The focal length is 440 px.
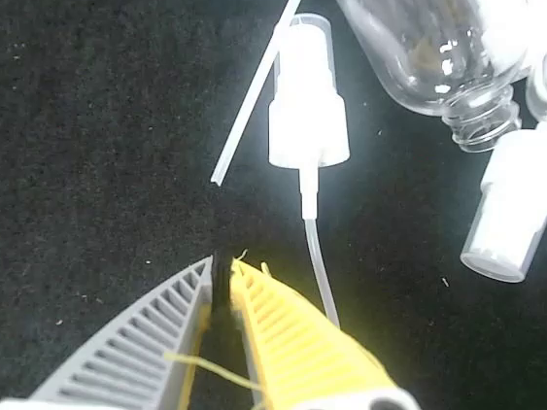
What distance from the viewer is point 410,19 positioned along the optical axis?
0.399 ft

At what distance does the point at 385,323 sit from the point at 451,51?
82 millimetres

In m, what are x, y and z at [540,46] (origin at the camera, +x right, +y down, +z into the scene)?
(0.076, -0.045, 0.128)

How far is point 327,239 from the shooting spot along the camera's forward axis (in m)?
0.14

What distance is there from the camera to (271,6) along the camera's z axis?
0.484 ft

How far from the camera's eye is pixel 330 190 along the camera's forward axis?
144mm

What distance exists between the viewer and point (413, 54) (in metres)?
0.12

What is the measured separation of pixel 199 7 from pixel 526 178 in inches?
4.44

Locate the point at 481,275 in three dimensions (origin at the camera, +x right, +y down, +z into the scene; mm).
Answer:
(67, 23, 146)

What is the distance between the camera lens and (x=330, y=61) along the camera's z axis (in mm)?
136

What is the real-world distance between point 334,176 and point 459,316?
0.196ft

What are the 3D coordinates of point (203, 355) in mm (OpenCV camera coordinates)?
(-21, 46, 135)

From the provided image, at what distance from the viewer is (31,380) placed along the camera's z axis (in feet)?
0.43

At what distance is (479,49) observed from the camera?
0.12 meters

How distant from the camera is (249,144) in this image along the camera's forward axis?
143 mm

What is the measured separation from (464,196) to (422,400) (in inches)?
2.61

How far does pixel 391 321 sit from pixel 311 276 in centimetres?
2.9

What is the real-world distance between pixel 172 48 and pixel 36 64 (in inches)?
1.71
